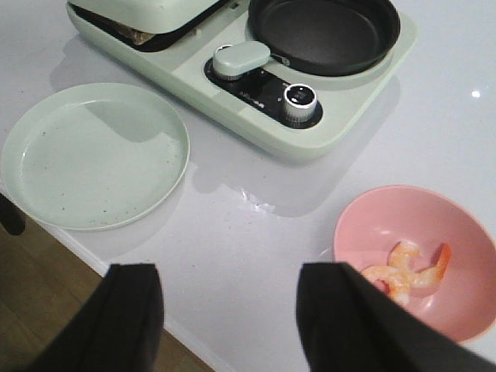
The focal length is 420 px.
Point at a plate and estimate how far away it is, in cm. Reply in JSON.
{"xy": [96, 156], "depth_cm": 44.3}
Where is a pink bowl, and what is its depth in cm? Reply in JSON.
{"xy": [386, 215], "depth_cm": 38.4}
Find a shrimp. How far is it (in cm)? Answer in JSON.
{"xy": [390, 275], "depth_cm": 36.9}
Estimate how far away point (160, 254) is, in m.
0.390
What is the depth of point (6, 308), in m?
1.126
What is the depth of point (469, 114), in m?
0.501
